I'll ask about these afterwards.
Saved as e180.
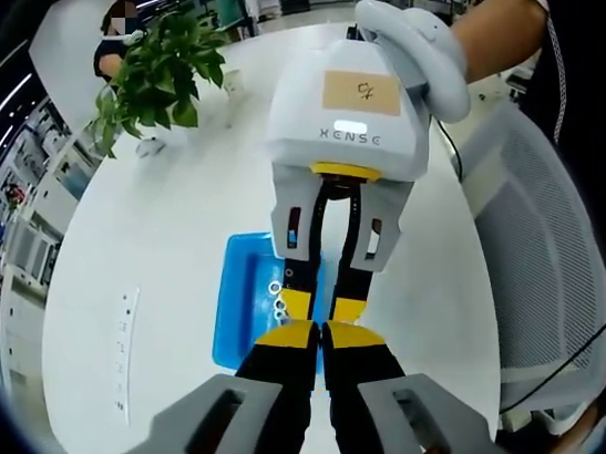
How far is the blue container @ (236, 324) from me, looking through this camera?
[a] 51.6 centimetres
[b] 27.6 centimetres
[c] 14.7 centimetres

b

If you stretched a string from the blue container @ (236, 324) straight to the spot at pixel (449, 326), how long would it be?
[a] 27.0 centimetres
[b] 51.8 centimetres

a

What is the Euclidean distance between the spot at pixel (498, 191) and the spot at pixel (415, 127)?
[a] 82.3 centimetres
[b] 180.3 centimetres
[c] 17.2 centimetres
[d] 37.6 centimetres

d

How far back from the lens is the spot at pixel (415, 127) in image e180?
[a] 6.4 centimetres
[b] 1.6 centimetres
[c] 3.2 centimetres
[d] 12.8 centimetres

a

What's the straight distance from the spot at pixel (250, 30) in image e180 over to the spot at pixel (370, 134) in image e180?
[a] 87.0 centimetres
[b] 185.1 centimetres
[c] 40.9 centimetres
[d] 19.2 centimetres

b

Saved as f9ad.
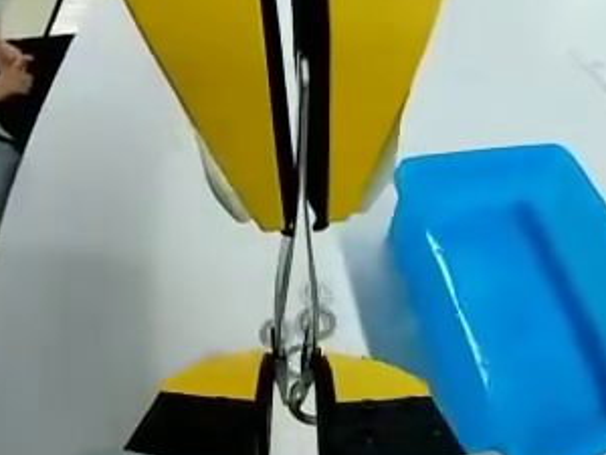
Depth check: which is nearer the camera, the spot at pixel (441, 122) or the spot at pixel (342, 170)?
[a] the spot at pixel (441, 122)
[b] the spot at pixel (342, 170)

b

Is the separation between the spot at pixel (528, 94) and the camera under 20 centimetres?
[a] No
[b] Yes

a

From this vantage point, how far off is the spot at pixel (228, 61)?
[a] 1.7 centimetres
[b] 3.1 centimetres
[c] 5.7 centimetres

c

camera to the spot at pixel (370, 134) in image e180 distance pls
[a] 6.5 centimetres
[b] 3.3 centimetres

a

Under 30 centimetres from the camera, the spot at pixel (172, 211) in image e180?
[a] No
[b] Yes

a

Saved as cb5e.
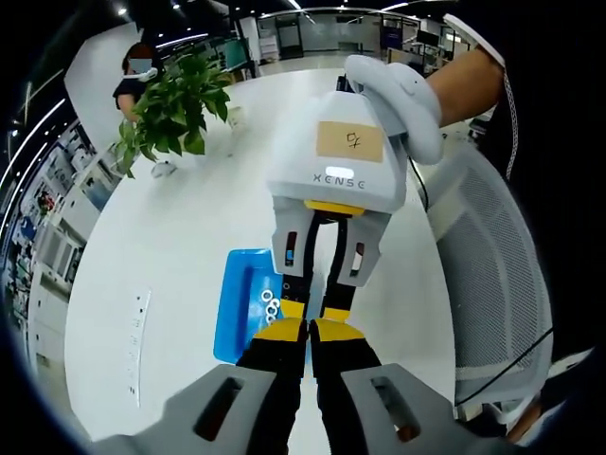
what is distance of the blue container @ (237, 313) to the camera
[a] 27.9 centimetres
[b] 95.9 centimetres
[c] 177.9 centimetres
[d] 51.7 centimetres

a

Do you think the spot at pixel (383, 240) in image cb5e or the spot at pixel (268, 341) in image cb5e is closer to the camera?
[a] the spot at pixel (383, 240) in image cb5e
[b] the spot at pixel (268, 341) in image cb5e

b

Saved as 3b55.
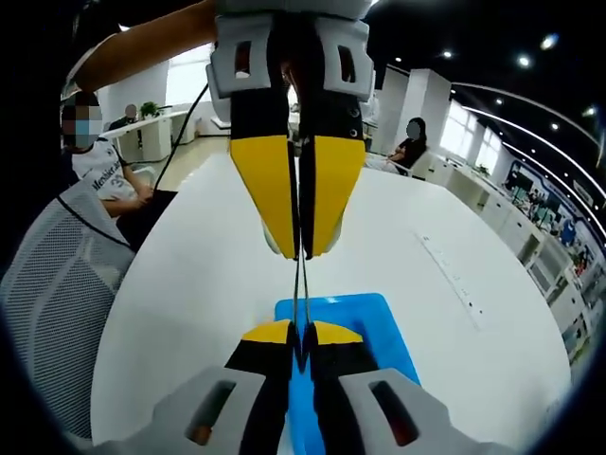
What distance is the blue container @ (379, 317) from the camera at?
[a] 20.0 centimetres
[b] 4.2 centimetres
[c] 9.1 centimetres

a

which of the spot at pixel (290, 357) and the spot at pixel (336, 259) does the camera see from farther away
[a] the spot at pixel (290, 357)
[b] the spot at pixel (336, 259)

b

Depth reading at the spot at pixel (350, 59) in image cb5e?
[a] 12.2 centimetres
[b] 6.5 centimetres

b

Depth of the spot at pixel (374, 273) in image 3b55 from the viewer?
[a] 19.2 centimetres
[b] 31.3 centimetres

b

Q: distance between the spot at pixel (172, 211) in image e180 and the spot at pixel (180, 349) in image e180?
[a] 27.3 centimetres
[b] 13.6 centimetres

a

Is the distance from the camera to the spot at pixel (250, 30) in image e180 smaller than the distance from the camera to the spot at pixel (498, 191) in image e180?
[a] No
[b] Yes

a

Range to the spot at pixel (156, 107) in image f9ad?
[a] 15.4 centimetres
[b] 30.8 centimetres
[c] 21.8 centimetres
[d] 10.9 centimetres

b

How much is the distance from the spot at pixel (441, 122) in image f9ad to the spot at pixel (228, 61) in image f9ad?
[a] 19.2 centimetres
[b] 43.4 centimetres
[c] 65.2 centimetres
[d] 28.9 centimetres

d

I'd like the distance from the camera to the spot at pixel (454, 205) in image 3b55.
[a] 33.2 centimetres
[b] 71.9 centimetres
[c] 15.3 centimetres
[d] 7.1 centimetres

b

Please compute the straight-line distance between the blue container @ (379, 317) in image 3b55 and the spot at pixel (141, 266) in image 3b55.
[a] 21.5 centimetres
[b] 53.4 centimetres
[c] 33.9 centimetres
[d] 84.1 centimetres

c

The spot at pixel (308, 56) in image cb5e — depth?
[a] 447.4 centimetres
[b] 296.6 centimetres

a

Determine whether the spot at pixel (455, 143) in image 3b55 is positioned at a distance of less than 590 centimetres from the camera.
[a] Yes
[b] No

a

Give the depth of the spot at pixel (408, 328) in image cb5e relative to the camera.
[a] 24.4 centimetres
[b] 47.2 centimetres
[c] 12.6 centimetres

a

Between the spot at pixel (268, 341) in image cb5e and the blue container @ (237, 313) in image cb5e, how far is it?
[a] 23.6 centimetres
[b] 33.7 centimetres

a

